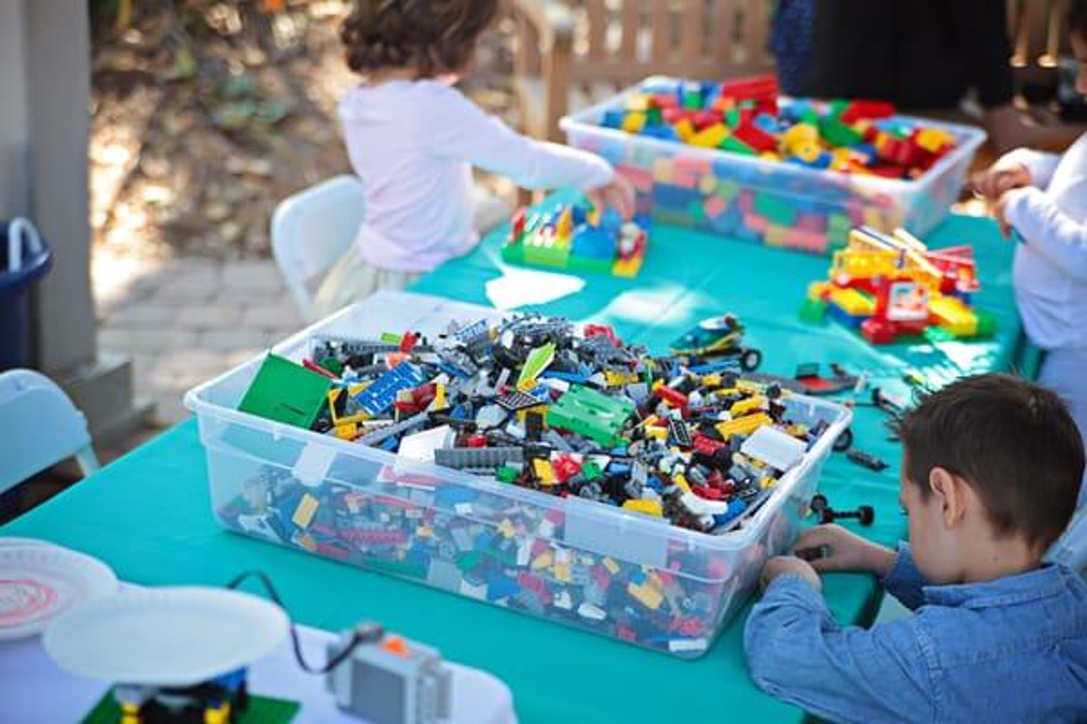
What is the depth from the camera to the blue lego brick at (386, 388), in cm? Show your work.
Edge pixels: (361, 409), (416, 366)
Actual span across the line of sight ≈ 8.6 cm
Span in the image = √((416 - 361)² + (409 - 366)²) = 70 px
Focal length ≈ 1420 px
Depth = focal length · actual span / span in the image = 1420 · 8.6 / 70 = 174.5 cm
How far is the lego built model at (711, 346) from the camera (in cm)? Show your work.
Edge pixels: (671, 343), (762, 355)
Actual span across the line of sight ≈ 14.7 cm
Span in the image = √((762 - 671)² + (355 - 343)²) = 92 px
Depth = focal length · actual span / span in the image = 1420 · 14.7 / 92 = 226.9 cm
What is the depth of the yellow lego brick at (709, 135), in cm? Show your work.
Edge pixels: (690, 144), (725, 125)
Actual span across the line of sight ≈ 8.2 cm
Span in the image = √((725 - 690)² + (144 - 125)²) = 40 px
Depth = focal length · actual span / span in the image = 1420 · 8.2 / 40 = 291.1 cm
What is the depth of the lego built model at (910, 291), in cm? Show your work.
Edge pixels: (804, 316), (990, 317)
Actual span across the line of sight ≈ 33.1 cm
Span in the image = √((990 - 804)² + (317 - 316)²) = 186 px
Depth = focal length · actual span / span in the image = 1420 · 33.1 / 186 = 252.7 cm
